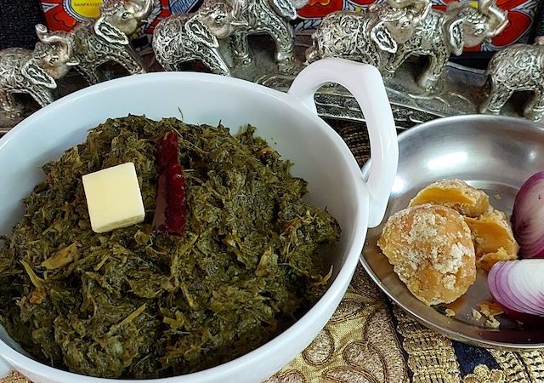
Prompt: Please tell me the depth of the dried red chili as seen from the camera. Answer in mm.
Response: About 408 mm from the camera.

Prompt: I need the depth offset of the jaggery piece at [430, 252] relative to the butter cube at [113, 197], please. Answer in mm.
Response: Roughly 63 mm.

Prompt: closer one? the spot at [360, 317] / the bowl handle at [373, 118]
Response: It looks like the bowl handle at [373, 118] is nearer.

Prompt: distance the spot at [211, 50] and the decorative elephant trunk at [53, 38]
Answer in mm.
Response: Roughly 86 mm.

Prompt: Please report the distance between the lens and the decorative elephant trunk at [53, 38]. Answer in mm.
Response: Depth: 520 mm.

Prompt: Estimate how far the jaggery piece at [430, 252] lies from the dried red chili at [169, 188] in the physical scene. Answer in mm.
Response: 135 mm or so.

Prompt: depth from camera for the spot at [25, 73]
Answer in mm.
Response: Depth: 524 mm.

